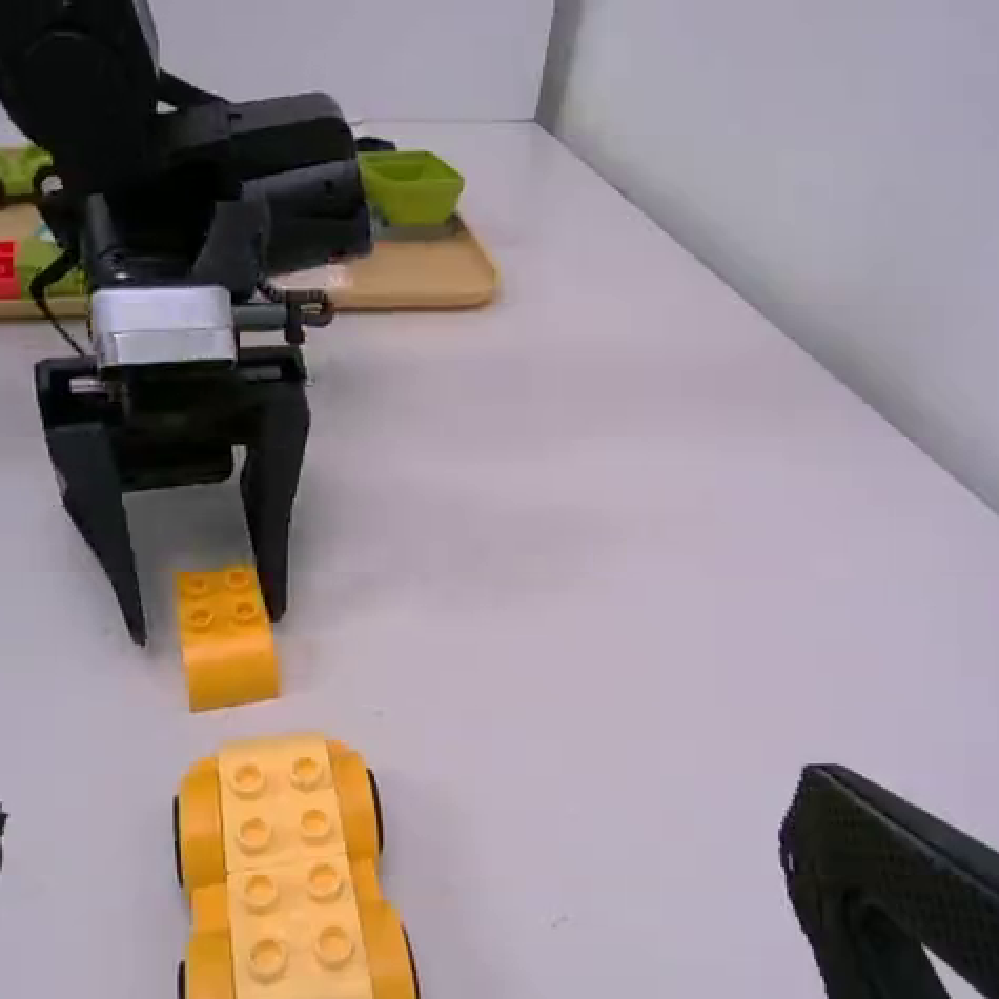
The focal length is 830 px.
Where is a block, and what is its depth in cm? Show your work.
Pixel: (230, 661)
Endpoints: (216, 572), (236, 703)
Size in pixels = sqrt((236 - 216)^2 + (703 - 572)^2) = 133 px
Physical size: about 5.0 cm
Depth = focal length * physical size / size in pixels = 830 * 5.0 / 133 = 31.2 cm
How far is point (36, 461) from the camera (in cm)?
38.9
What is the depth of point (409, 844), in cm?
26.2
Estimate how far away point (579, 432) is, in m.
0.445
